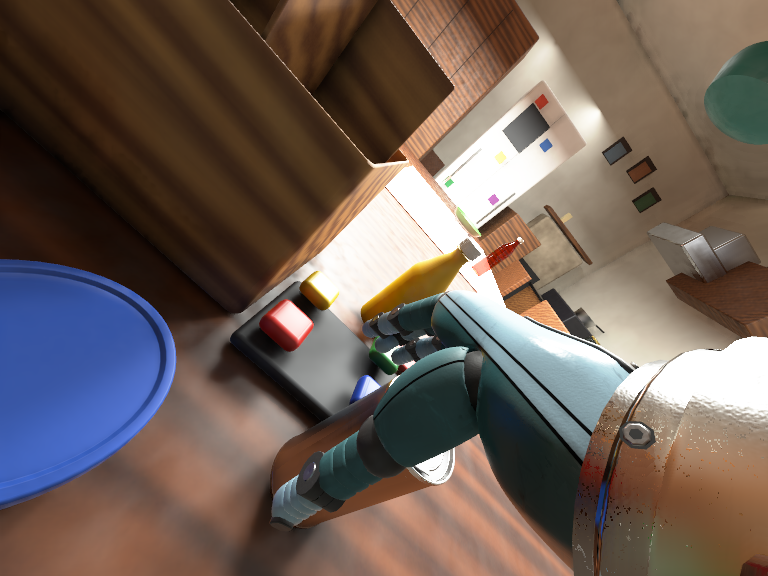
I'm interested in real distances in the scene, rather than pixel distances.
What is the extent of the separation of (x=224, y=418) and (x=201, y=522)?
0.208 ft

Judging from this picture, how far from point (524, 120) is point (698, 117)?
7.753ft

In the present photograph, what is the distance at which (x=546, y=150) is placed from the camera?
284.2 cm

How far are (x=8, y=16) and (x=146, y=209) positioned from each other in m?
0.143

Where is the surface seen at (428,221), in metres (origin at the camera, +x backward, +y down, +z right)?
(-1.326, -0.318, 0.213)

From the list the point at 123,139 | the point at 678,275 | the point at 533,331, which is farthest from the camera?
the point at 678,275

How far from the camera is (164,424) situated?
189mm

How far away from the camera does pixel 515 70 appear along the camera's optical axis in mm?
3559

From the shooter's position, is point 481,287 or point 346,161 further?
point 481,287

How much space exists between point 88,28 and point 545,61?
4.769m

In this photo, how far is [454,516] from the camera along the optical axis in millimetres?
336

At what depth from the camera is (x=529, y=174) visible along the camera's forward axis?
297.9cm

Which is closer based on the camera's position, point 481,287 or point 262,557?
point 262,557

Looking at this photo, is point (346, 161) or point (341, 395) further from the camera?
point (341, 395)

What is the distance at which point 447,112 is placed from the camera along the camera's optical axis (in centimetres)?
287.4

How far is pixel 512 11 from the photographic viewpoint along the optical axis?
8.082 ft

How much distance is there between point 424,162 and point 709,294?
3.415 meters

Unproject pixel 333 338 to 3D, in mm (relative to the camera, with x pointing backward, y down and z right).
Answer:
(-341, 62, -62)

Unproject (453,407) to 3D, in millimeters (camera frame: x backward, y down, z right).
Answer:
(-73, 32, 18)

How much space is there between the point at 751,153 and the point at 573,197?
160.5cm

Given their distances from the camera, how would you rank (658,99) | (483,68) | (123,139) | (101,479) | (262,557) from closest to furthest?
(101,479) → (262,557) → (123,139) → (483,68) → (658,99)

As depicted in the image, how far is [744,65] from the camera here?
44.01 inches

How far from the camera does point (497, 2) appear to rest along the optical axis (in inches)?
96.78
